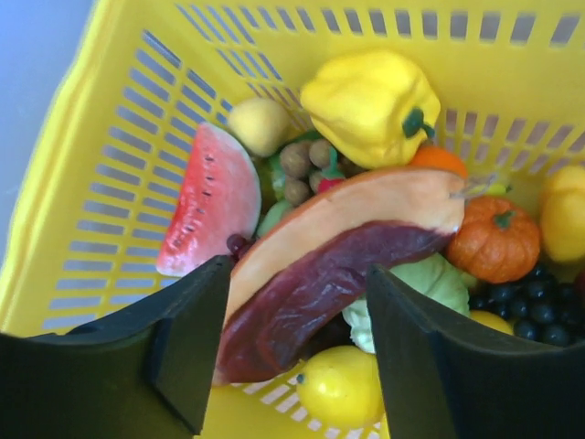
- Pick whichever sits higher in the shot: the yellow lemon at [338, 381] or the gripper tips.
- The gripper tips.
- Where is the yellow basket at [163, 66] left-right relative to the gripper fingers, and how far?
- Left: 0.12 m.
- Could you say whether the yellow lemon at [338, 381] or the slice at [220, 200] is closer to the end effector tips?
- The yellow lemon.
